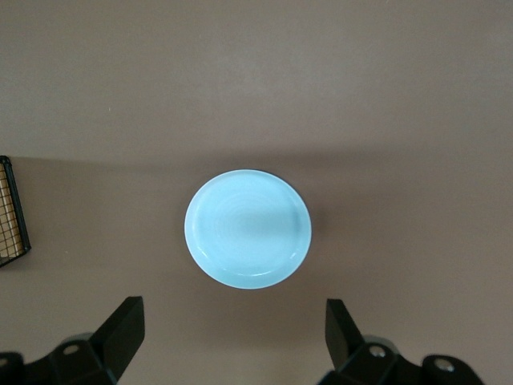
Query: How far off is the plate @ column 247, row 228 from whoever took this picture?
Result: 46.7 cm or so.
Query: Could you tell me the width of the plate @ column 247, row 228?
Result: That'd be about 18.8 cm.
